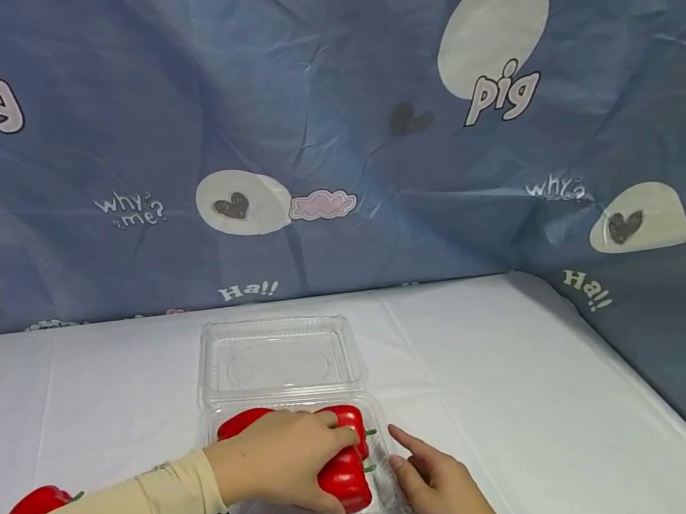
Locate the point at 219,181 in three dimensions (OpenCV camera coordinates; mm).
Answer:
(-151, -104, 560)

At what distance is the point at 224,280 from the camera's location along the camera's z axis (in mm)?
703

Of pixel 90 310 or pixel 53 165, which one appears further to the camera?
pixel 90 310

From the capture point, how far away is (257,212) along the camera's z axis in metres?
0.599

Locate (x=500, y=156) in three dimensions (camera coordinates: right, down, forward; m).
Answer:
(0.210, -0.150, 0.693)

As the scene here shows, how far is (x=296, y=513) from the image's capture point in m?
0.504

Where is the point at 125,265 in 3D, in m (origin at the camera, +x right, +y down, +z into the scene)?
(-0.313, 0.012, 0.629)

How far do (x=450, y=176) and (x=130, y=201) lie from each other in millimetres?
436

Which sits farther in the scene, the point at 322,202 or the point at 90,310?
the point at 90,310

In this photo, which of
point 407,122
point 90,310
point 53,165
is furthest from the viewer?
point 90,310

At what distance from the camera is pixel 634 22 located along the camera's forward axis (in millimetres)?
590

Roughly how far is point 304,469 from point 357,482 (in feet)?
0.323

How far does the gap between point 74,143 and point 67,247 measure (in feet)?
0.584

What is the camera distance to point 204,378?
2.065 feet

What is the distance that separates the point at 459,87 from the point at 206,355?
51.1 centimetres

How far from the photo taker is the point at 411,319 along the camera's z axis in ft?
2.581

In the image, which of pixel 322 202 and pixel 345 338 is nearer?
pixel 322 202

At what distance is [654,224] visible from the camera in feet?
2.120

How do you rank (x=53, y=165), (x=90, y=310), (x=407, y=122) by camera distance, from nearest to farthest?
(x=53, y=165)
(x=407, y=122)
(x=90, y=310)

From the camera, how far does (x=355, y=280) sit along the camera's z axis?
79.7 cm

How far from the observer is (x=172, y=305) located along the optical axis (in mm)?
722

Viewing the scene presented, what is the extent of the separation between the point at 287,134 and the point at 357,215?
0.575ft

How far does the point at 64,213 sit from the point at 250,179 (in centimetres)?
24.3
